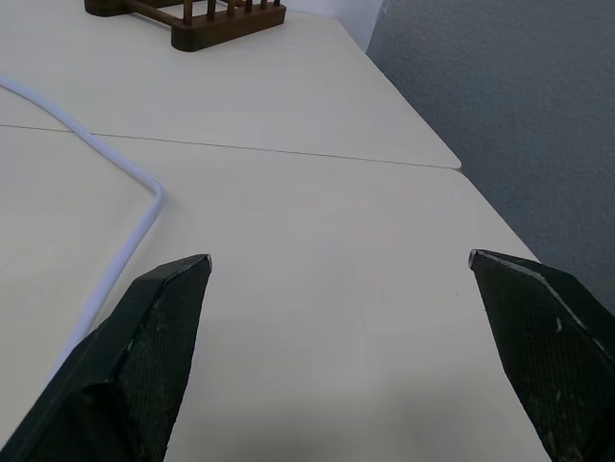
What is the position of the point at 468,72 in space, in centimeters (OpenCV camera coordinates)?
(22.2, -21.1, 50.3)

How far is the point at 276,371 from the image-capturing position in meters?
0.126

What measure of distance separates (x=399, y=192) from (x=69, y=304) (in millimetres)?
188

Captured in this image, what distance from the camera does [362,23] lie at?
61.7 cm

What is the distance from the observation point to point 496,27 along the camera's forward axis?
0.459 m

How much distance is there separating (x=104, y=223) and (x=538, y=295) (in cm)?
16.6

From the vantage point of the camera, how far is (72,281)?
14.2 centimetres

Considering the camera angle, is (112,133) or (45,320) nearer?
(45,320)

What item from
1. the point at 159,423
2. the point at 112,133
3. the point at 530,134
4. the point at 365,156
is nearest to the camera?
the point at 159,423

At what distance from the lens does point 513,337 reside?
81mm

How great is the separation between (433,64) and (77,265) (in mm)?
553

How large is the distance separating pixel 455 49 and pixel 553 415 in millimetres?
552

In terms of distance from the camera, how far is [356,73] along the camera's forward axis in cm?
41.8

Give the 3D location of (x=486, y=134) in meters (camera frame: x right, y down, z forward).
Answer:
(0.242, -0.127, 0.495)

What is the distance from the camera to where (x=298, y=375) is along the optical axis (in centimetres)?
12.8

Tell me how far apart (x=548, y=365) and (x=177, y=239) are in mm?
143

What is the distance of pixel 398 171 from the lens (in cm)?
26.4

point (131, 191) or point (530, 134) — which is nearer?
point (131, 191)

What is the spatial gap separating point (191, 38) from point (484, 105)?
0.372 metres

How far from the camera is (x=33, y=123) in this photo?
21.3 centimetres

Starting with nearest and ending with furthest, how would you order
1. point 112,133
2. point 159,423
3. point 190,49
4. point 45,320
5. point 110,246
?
point 159,423
point 45,320
point 110,246
point 112,133
point 190,49

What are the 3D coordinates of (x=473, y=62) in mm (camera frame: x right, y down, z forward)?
(225, -222, 495)
